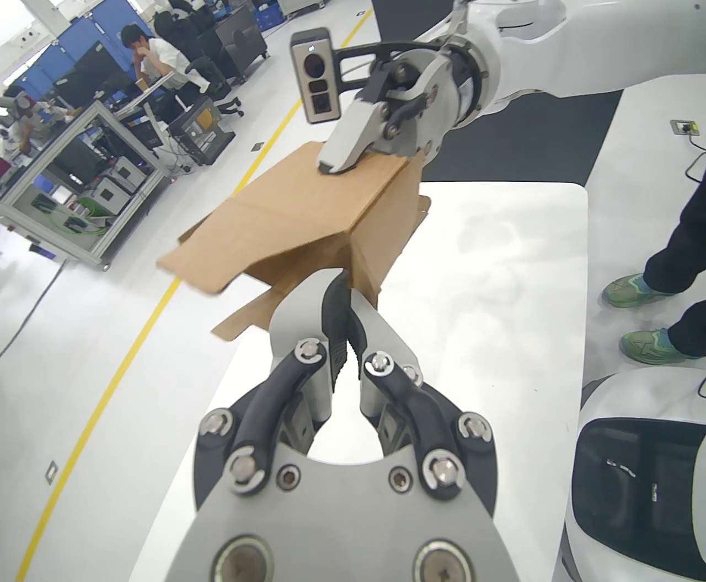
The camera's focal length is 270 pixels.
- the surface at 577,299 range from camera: 38.6 centimetres.
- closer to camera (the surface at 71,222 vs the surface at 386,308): The surface at 386,308.
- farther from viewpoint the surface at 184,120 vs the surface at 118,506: The surface at 184,120.
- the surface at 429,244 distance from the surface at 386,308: 15.9 centimetres.
